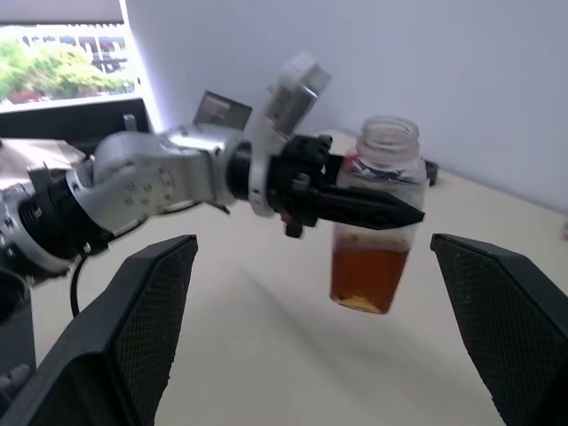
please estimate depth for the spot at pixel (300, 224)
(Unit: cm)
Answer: Approximately 24.6 cm.
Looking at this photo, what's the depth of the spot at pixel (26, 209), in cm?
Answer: Maybe 25.4 cm.
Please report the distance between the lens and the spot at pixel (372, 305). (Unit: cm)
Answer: It's 27.2 cm away.
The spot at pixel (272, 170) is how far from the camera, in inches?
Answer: Its depth is about 9.4 in.
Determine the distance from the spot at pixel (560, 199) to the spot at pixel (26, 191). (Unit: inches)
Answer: It's about 28.8 in.
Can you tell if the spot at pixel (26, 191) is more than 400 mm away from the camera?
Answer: no
